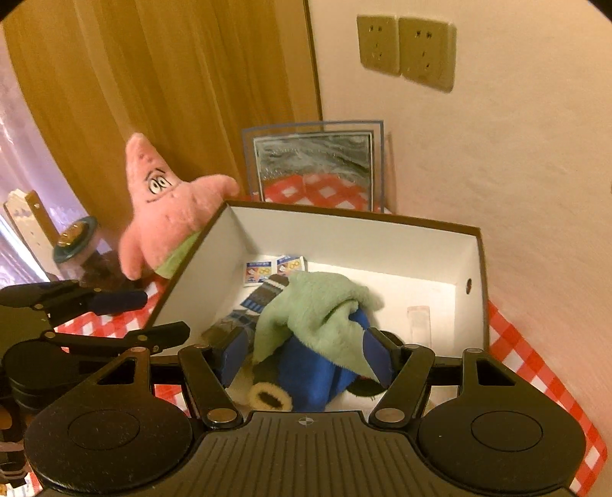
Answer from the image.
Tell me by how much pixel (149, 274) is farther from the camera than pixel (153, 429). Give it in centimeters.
42.6

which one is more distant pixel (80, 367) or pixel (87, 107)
pixel (87, 107)

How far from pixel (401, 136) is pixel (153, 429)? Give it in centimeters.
43.9

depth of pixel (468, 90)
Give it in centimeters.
24.8

